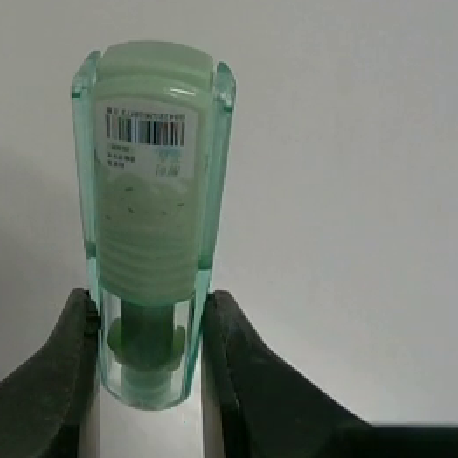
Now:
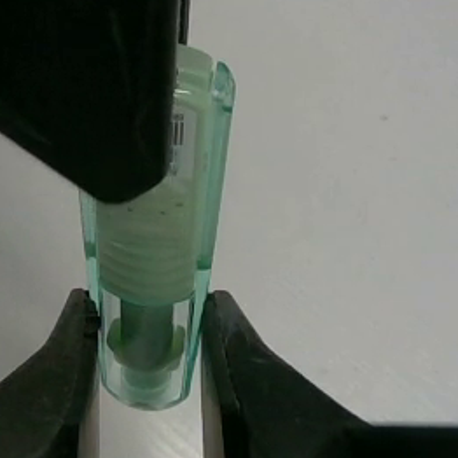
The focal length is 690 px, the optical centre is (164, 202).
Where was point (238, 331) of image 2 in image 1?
on the gripper
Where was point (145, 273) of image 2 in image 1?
moved
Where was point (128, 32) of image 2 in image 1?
moved
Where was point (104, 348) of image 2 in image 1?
on the gripper
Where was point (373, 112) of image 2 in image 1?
out of view
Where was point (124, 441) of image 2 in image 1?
out of view
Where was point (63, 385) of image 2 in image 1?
on the gripper
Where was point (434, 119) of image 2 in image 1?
out of view
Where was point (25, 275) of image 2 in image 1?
out of view
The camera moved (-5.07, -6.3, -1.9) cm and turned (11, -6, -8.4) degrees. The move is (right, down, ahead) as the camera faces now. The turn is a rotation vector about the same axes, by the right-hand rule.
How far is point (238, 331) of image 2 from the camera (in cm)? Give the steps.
Match in image 1: it moves with the camera, so can't triangulate
Estimated depth ≈ 11.7 cm
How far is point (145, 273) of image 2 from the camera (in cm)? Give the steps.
Match in image 1: it moved, so can't triangulate
Estimated depth ≈ 12.4 cm
